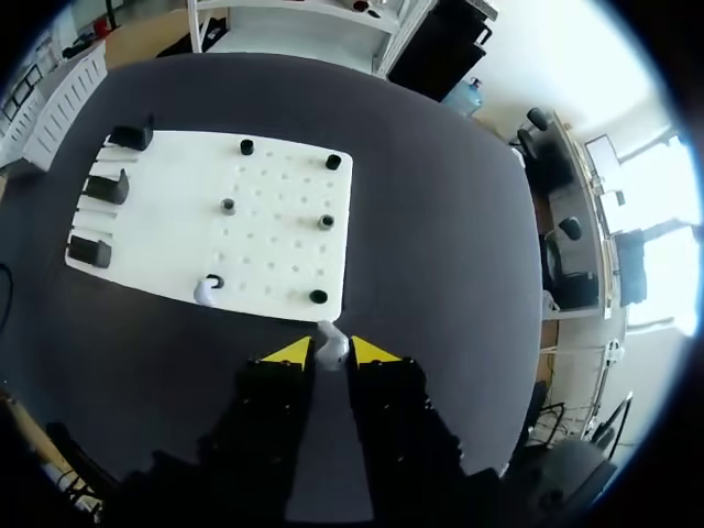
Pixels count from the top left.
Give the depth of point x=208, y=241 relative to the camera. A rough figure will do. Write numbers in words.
Sixteen centimetres

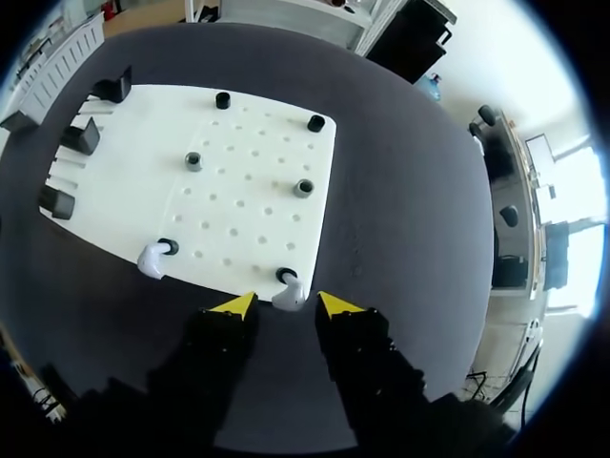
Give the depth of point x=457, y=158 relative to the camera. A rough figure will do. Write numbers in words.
Twenty-three centimetres

